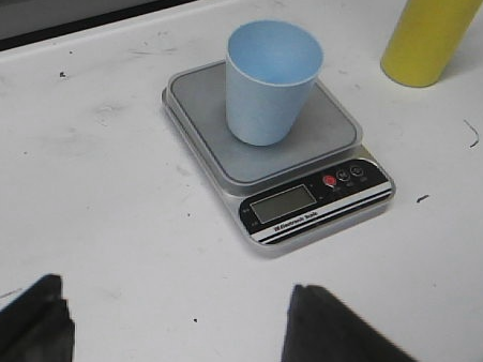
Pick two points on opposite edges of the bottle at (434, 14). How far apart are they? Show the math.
Physical size ~ 6.2 cm
Edge pixels: (407, 1), (466, 30)
Size in pixels = sqrt((466 - 407)**2 + (30 - 1)**2) = 66 px
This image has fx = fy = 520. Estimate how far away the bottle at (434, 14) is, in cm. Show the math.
Depth = focal length * physical size / size in pixels = 520 * 6.2 / 66 = 48.8 cm
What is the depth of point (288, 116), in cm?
42.3
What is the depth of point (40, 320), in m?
0.098
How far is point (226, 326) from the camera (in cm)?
39.8
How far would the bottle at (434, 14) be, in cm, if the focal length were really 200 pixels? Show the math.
Depth = focal length * physical size / size in pixels = 200 * 6.2 / 66 = 18.8 cm
